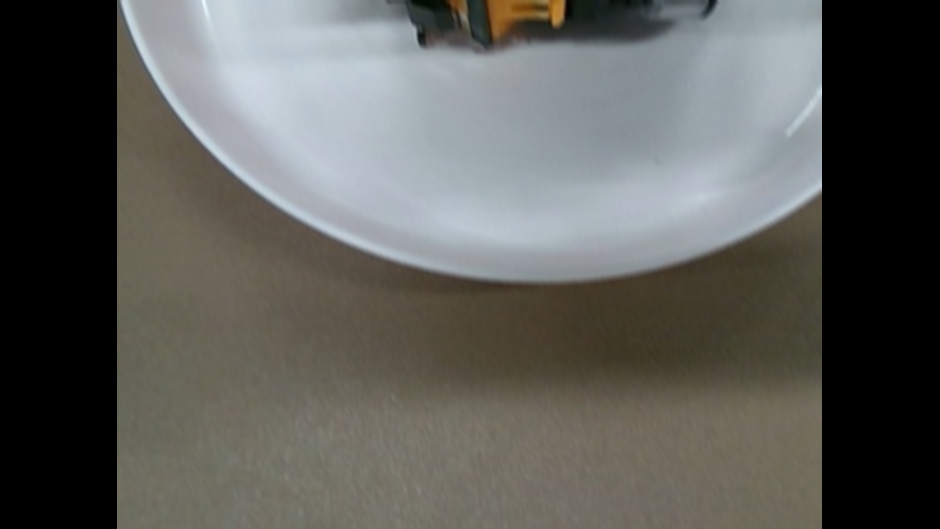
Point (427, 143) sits 0.143m from the camera.
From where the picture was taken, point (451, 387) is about 0.139m away.
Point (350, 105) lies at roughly 0.146m from the camera.
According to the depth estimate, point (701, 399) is 0.135m from the camera.
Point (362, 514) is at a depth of 0.136m.
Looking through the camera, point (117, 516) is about 0.139m away.
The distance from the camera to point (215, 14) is 0.151m.
